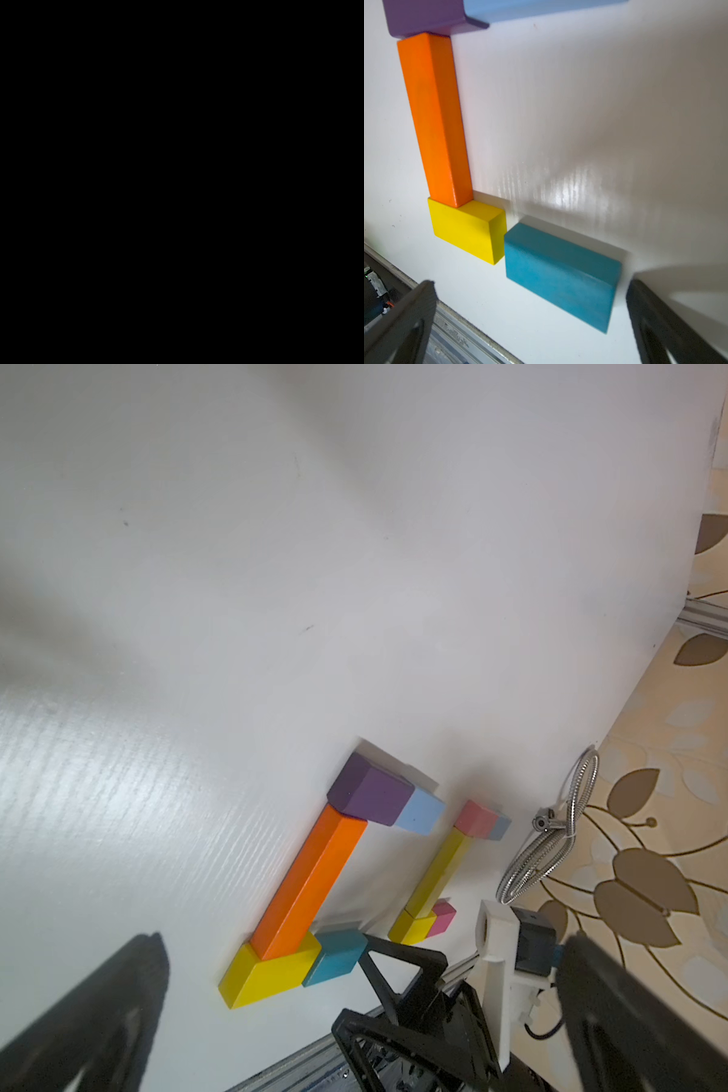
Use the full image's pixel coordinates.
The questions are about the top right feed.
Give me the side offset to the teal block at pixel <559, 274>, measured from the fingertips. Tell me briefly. 0.6 in right or so.
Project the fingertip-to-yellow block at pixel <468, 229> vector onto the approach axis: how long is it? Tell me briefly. Around 1.5 in to go.
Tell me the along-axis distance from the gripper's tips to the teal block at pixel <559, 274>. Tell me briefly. Roughly 0.2 in.
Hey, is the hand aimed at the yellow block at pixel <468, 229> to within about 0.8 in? No
